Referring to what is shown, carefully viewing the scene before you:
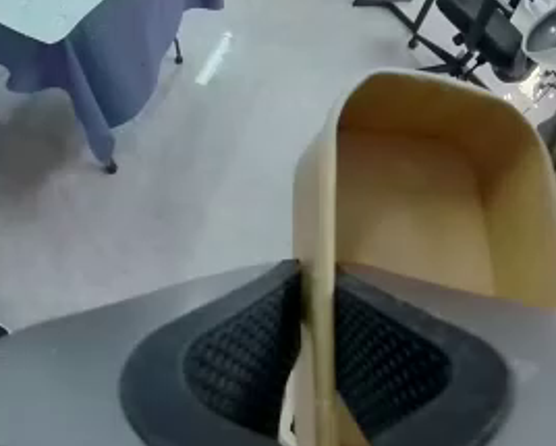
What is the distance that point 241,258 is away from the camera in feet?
3.467

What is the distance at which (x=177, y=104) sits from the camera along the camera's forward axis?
1.138 m

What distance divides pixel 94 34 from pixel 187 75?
75.5 centimetres

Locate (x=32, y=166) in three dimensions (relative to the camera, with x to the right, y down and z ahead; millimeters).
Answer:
(-842, -129, 941)

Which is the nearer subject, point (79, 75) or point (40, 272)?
point (79, 75)

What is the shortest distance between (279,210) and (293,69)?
0.699 meters

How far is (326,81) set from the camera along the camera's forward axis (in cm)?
136.4

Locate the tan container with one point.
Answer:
[451,198]

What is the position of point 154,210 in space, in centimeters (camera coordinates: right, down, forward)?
(-40.1, -2.6, 102.4)

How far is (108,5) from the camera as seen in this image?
0.462 metres

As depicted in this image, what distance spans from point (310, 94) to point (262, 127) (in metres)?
0.305

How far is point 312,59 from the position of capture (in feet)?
4.547

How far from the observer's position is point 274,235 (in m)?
1.103

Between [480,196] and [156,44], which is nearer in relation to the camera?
[480,196]

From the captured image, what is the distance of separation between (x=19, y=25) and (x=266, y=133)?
937 mm

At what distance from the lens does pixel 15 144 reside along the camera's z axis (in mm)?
936

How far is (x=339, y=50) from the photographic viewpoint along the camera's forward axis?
1.453 meters

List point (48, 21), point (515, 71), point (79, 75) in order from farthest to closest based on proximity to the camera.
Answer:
1. point (515, 71)
2. point (79, 75)
3. point (48, 21)
